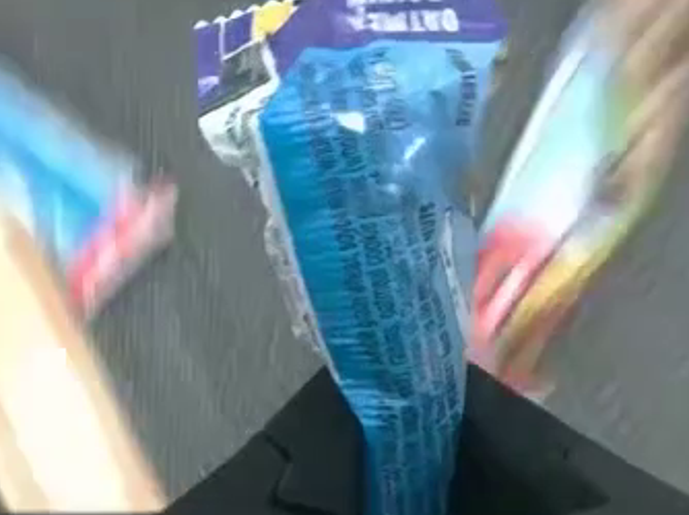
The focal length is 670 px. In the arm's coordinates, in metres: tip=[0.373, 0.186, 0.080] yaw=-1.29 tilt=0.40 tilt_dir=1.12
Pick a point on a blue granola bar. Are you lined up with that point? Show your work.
Blue granola bar: pixel (372, 215)
Going straight down, the gripper lands at: (465, 295)
Offset right in the image ≈ 0.005 m (as if seen from straight overhead; perspective puts the point's pixel left of the landing spot)
Offset up in the image ≈ 0.028 m
Image right, in the arm's axes = (cos(yaw), sin(yaw)) = (cos(-1.29), sin(-1.29)) = (0.277, -0.961)
Image up, in the arm's axes = (-sin(yaw), cos(yaw)) = (0.961, 0.277)
Move = offset right × image right + offset up × image up = 0.005 × (0.277, -0.961) + 0.028 × (0.961, 0.277) = (0.028, 0.003) m
Target = tip + move = (0.373, 0.186) + (0.028, 0.003) = (0.401, 0.189) m
Length of the move = √(0.028² + 0.003²) = 0.028 m
Lined up (within 0.02 m)? 0.028 ≥ 0.02, so no
